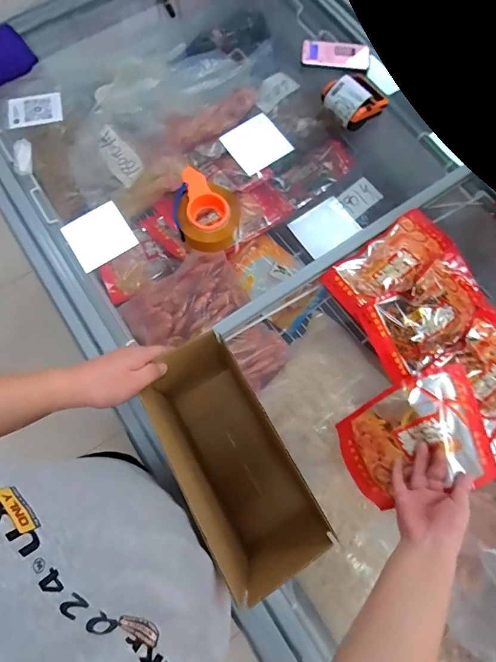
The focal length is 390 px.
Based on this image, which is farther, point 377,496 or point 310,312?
point 310,312

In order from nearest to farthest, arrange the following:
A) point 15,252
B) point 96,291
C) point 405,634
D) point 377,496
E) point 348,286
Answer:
1. point 405,634
2. point 377,496
3. point 348,286
4. point 96,291
5. point 15,252

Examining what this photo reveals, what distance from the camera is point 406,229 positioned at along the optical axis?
0.783 metres

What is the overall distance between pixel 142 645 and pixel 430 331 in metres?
0.641

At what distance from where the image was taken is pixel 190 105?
1.120 metres

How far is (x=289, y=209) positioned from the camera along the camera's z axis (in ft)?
3.505

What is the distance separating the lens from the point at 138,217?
1058 millimetres

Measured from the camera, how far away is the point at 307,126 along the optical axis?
1049mm

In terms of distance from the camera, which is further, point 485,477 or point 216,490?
point 216,490

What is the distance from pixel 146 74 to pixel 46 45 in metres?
0.253

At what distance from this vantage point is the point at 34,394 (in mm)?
428

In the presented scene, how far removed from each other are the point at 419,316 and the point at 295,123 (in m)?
0.673

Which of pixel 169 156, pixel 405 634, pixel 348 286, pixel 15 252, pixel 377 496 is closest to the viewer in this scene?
pixel 405 634

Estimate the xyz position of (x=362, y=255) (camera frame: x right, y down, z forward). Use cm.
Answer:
(23.2, -15.2, 78.3)

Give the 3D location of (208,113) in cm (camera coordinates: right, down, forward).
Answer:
(-10.7, -59.6, 106.0)

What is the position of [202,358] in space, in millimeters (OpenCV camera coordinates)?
(-66, 41, 569)

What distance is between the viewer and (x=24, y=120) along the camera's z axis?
0.872 meters

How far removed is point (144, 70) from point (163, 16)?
5.83 inches

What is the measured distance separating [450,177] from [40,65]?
3.481ft

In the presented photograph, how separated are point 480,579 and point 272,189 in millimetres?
996

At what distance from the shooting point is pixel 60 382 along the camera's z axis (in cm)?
43.7

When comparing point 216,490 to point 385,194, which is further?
point 385,194

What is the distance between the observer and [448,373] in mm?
640
